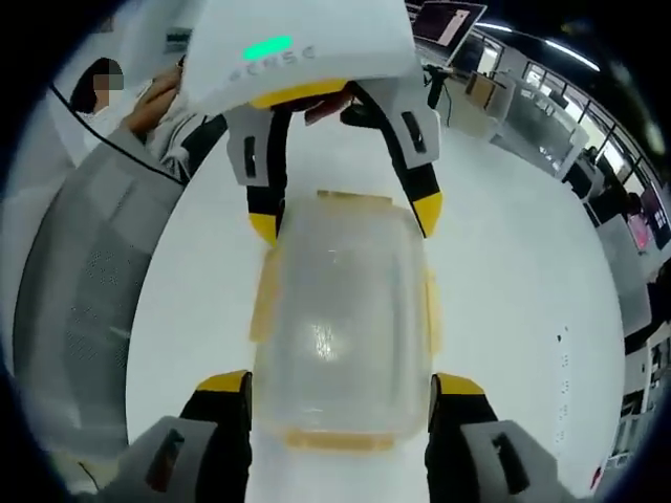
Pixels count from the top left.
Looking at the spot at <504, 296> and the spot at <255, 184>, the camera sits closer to the spot at <255, 184>.
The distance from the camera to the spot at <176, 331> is 7.2 in.
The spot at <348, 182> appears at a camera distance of 11.2 in.
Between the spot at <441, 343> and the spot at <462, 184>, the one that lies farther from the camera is the spot at <462, 184>.
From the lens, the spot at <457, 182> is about 12.1 in away.
